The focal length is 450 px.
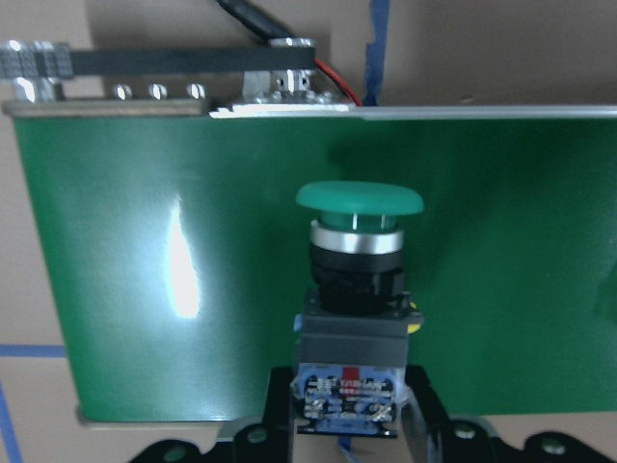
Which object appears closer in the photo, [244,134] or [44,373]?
[244,134]

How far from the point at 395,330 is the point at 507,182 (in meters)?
0.093

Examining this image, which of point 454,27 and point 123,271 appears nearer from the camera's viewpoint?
point 123,271

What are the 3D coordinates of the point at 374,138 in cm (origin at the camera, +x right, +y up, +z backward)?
(2.5, 3.7, -17.4)

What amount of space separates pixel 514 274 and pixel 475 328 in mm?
31

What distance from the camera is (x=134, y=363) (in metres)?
0.208

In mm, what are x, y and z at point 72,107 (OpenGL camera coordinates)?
(-89, 47, -167)

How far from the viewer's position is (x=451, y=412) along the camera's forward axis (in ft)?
0.728

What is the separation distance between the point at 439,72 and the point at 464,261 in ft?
0.341

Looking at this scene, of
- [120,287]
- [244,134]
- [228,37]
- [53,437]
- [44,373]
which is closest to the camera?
[244,134]

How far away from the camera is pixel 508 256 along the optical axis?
0.634 feet

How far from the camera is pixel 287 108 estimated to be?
0.170 m

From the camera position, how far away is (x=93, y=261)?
0.622 ft

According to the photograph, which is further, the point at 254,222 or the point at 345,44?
the point at 345,44

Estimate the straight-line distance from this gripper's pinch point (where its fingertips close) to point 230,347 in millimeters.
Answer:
68

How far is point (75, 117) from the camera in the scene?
6.62 inches

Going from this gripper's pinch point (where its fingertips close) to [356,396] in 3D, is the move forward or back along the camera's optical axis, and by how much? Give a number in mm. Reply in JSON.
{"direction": "back", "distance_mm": 32}

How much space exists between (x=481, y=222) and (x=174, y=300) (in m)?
0.136

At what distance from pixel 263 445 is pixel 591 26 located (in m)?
0.250

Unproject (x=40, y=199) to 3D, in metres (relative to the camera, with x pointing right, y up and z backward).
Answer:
(-0.110, 0.014, -0.181)

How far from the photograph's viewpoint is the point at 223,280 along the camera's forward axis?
0.636 ft

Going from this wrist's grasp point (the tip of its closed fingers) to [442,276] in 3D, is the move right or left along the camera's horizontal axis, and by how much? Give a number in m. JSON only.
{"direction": "right", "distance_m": 0.045}

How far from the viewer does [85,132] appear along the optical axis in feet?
0.559

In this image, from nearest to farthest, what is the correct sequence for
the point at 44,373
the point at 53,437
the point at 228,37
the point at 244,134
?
the point at 244,134 < the point at 228,37 < the point at 44,373 < the point at 53,437

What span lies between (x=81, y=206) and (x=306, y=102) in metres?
0.100

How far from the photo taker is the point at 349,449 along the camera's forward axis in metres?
0.329

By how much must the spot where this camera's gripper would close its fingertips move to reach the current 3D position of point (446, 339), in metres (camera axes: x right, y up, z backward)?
(0.051, 0.008, -0.047)
